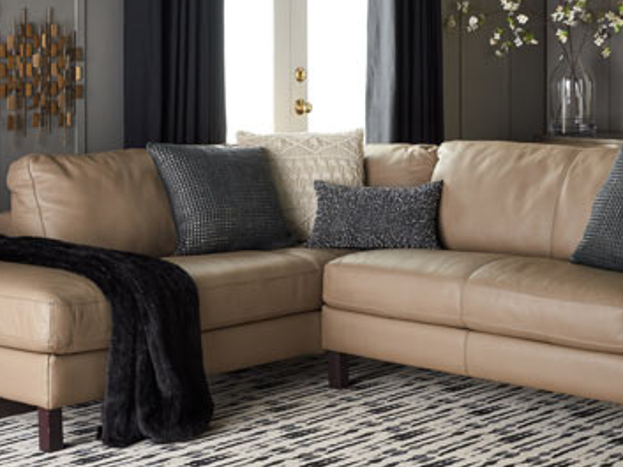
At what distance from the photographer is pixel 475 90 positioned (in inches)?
272

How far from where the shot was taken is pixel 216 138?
555 centimetres

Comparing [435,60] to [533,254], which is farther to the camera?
[435,60]

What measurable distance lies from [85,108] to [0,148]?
0.43 m

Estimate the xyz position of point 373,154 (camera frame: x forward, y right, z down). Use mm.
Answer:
(5256, 246, -316)

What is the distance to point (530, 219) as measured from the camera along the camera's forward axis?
4696 mm

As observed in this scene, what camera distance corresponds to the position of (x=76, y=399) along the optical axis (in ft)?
12.5

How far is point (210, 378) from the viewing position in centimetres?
479

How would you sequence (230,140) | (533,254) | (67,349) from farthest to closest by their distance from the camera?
(230,140) → (533,254) → (67,349)

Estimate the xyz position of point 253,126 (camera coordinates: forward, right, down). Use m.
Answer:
(5.92, -0.26, -0.48)

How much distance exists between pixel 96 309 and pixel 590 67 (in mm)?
4059

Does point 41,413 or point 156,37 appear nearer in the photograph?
point 41,413

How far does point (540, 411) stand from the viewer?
4314 mm

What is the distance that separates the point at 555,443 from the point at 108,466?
132 cm

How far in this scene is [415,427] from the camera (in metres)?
4.12

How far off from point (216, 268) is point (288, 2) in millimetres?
2067

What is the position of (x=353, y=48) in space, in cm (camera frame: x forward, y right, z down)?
(640, 20, -90)

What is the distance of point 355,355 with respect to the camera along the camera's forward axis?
4667 millimetres

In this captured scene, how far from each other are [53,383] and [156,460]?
0.37 metres

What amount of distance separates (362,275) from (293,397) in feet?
1.60

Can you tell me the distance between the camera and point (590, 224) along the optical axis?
4294mm

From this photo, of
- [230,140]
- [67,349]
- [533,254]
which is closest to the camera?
[67,349]
